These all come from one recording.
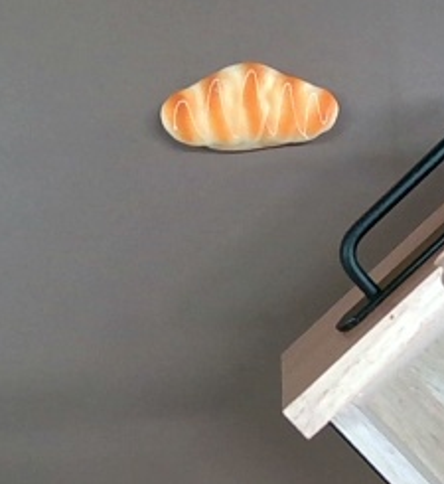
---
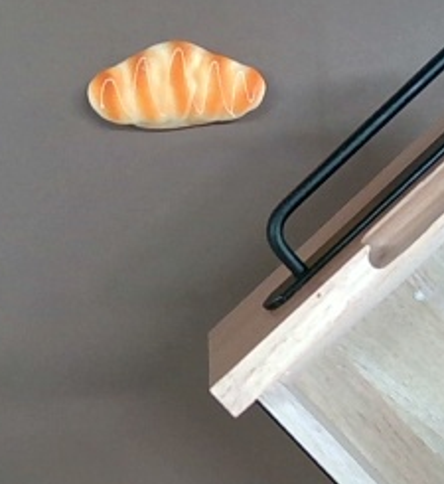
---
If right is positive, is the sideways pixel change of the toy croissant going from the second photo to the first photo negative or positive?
positive

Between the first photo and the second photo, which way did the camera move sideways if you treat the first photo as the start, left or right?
right

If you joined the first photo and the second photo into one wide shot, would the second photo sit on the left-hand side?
no

